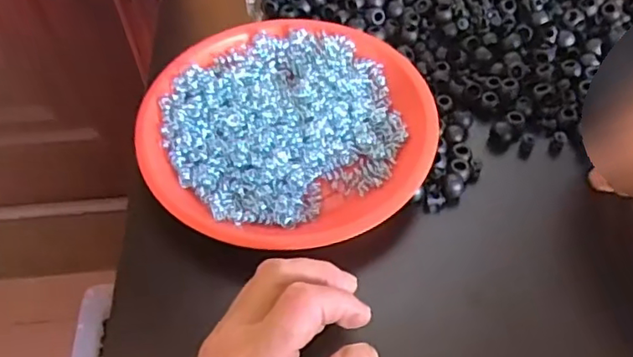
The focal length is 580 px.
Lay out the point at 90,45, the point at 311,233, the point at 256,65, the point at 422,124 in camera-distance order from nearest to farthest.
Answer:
1. the point at 311,233
2. the point at 422,124
3. the point at 256,65
4. the point at 90,45

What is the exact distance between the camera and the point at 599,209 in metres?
0.400

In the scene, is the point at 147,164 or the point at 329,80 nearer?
the point at 147,164

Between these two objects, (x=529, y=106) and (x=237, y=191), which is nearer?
(x=237, y=191)

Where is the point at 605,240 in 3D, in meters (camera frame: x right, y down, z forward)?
(0.197, 0.042, 0.397)

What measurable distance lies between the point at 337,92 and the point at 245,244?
13.4 centimetres

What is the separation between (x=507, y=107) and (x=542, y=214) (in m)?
0.079

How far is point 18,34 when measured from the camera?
0.914m

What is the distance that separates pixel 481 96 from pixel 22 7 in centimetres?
73.1

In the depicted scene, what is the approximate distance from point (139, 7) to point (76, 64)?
35.9 centimetres

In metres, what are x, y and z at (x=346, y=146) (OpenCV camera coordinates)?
(0.020, -0.022, 0.395)

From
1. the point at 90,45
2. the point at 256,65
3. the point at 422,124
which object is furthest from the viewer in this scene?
the point at 90,45

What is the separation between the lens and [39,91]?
104.0 cm

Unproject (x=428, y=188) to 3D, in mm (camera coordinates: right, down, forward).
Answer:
(73, 6, 380)

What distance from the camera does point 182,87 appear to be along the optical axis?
40.8 centimetres

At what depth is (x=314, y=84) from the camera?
417 millimetres

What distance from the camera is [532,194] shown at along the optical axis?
16.10 inches

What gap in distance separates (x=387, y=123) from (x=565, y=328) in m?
0.179

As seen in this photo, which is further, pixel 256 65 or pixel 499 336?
pixel 256 65

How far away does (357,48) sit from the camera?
430 millimetres

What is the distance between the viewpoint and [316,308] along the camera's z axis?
26.0 centimetres

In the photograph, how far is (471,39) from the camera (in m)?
0.442

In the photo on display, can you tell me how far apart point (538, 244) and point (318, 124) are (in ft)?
0.570
